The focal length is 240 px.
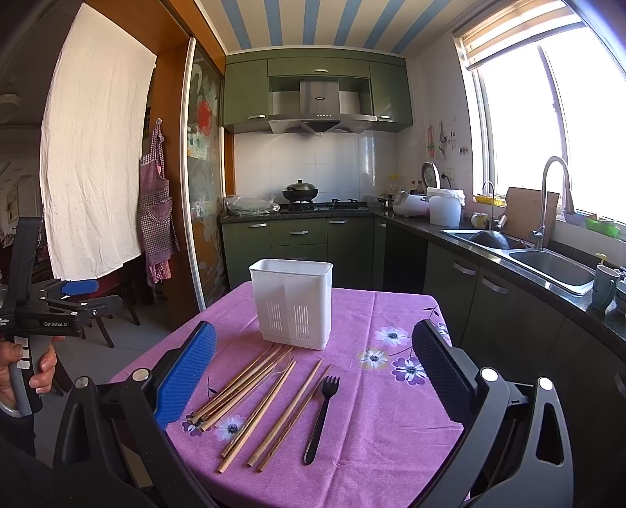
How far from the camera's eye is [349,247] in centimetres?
201.6

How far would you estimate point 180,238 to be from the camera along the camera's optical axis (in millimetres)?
1355

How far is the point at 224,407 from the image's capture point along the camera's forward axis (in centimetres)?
29.1

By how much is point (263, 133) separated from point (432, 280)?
6.829ft

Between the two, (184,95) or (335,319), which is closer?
(335,319)

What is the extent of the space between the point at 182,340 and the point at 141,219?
1120 millimetres

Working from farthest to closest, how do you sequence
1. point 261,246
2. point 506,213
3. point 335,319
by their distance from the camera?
1. point 261,246
2. point 506,213
3. point 335,319

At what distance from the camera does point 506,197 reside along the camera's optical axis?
1020 millimetres

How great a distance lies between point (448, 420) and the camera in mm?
241

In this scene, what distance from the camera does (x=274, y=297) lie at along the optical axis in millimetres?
423

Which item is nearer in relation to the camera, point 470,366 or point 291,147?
point 470,366

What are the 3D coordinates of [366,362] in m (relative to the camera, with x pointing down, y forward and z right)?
(0.185, 0.394, 0.099)

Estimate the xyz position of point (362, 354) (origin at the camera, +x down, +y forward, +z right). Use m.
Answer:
(0.179, 0.415, 0.094)

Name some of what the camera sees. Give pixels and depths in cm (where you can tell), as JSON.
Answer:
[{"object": "purple flowered tablecloth", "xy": [391, 410], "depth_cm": 28.2}, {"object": "sink", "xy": [547, 266]}, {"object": "black plastic fork", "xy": [321, 418], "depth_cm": 28.1}, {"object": "white slotted utensil holder", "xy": [292, 303], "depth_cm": 41.4}, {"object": "sliding glass door", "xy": [203, 195]}, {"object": "wok", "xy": [299, 191], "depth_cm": 200.4}]

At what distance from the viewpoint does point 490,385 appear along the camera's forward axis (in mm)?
57

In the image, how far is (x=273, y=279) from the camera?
0.410m

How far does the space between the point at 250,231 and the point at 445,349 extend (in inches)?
76.42

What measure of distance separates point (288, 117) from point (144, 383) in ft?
6.857
